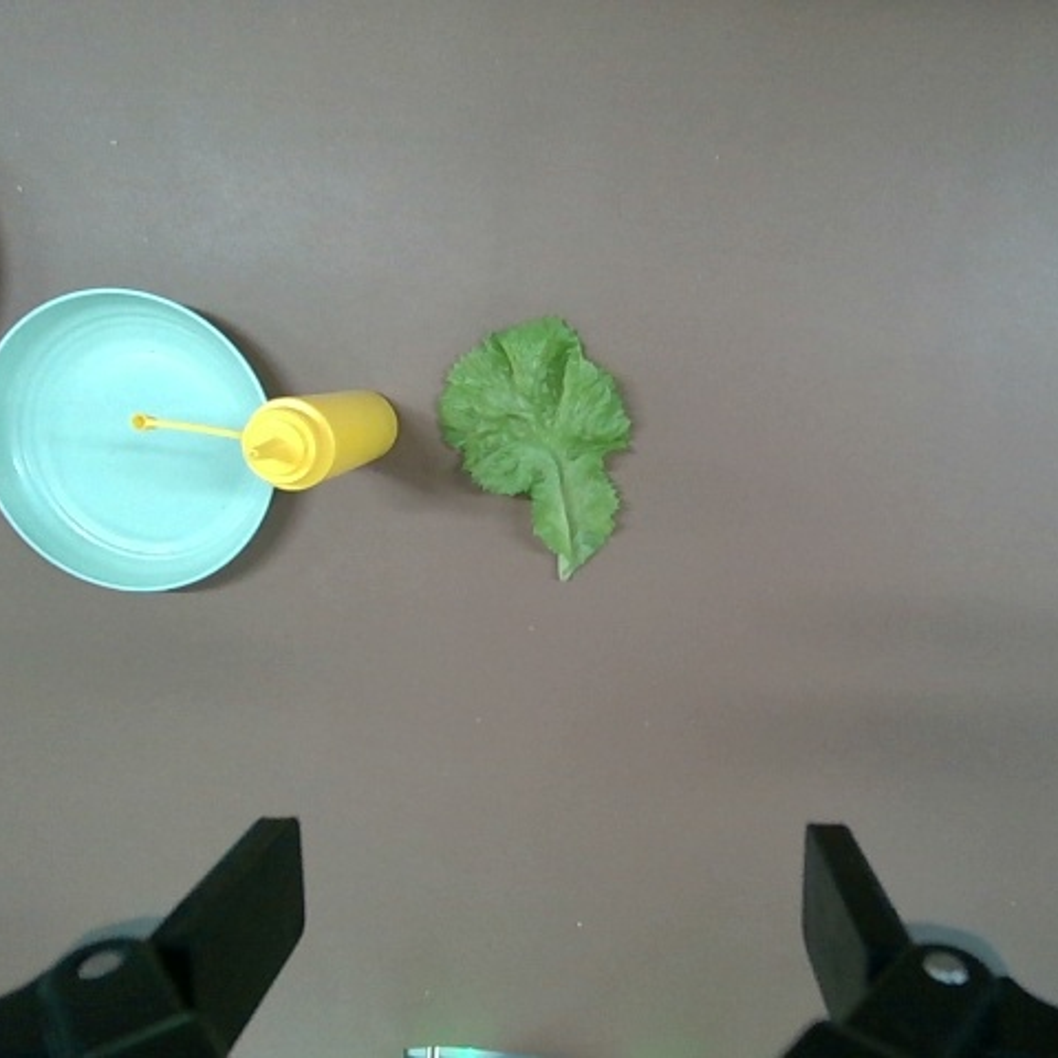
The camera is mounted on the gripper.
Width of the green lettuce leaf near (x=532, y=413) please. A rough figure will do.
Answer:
about 0.14 meters
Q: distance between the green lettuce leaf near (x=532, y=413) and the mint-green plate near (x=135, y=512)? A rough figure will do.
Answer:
about 0.28 meters
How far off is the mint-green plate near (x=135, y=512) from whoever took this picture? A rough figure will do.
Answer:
about 0.58 meters
